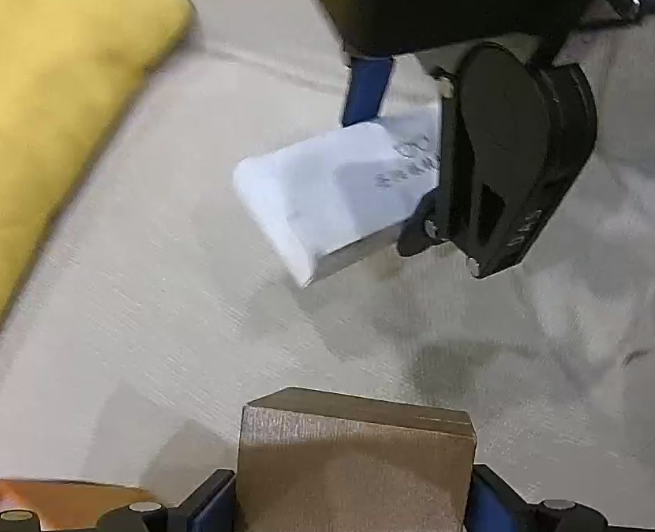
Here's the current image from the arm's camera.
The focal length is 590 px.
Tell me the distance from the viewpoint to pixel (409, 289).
The depth is 29.0 centimetres.

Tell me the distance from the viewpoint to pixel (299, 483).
The depth is 12.2 centimetres.

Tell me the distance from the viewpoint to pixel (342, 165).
The depth is 27.5 centimetres.

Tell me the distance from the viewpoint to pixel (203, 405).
The depth is 29.2 centimetres.

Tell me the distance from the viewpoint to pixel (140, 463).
The depth is 28.8 centimetres.

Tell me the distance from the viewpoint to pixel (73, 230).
The depth is 36.6 centimetres.

